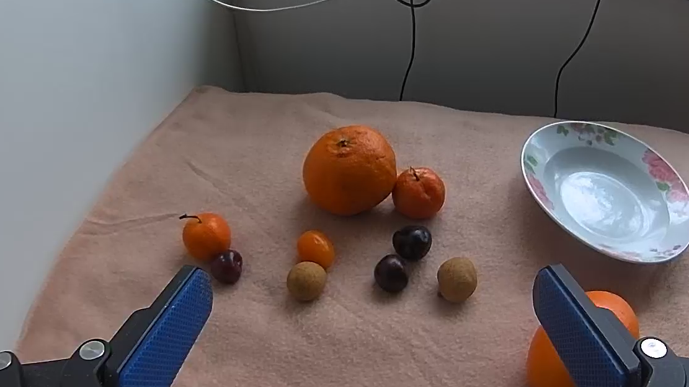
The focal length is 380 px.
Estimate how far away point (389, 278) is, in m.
0.240
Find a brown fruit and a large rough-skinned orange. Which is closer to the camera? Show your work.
Brown fruit: pixel (306, 277), depth ≈ 23.0 cm
Large rough-skinned orange: pixel (348, 171), depth ≈ 26.9 cm
Depths: 23.0 < 26.9
Answer: brown fruit
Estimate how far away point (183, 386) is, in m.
0.176
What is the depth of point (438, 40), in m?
0.511
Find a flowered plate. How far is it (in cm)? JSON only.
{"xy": [596, 179], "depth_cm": 32.3}
